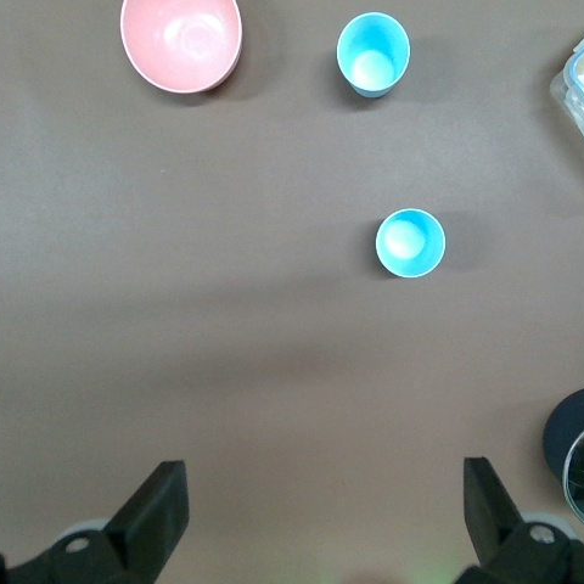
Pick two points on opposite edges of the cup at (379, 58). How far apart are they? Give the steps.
Physical size ≈ 8.2 cm
Edge pixels: (346, 25), (398, 78)
Size in pixels = √((398 - 346)² + (78 - 25)²) = 74 px
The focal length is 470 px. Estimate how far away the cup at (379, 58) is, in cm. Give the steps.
Distance from the camera = focal length · physical size / size in pixels = 470 · 8.2 / 74 = 52.1 cm
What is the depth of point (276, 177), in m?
0.592
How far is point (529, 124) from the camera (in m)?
0.573
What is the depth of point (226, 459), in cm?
66.2
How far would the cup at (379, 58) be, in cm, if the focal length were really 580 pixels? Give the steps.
Distance from the camera = focal length · physical size / size in pixels = 580 · 8.2 / 74 = 64.3 cm
